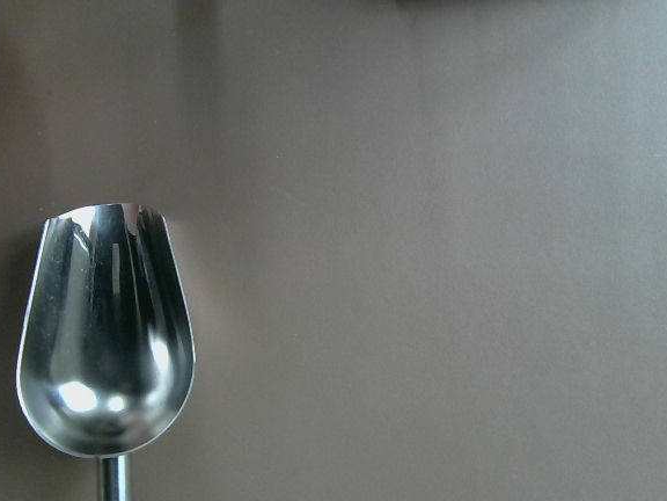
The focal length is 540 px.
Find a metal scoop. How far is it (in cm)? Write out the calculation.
Pixel: (104, 370)
Edges: (17, 364), (188, 390)
Apparent span = √((188 - 17)² + (390 - 364)²) = 173 px
Real span ≈ 9.7 cm
Distance from the camera = focal length × real span / apparent span = 540 × 9.7 / 173 = 30.3 cm
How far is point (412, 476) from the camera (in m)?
0.36
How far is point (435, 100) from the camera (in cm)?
35.9
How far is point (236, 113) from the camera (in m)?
0.35
